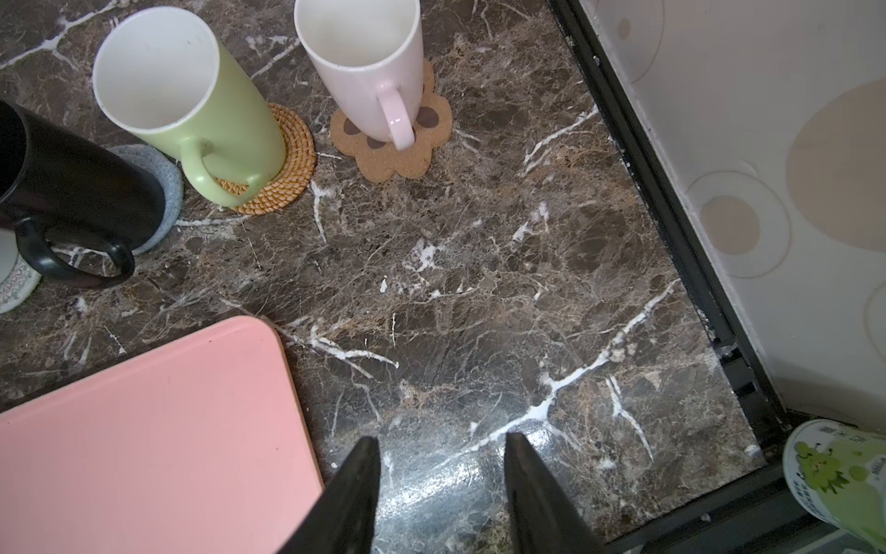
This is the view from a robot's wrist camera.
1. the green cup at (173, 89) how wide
about 7.4 cm
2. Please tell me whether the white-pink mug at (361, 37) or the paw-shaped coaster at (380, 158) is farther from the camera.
the paw-shaped coaster
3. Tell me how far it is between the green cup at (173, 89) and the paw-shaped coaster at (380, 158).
about 16.0 cm
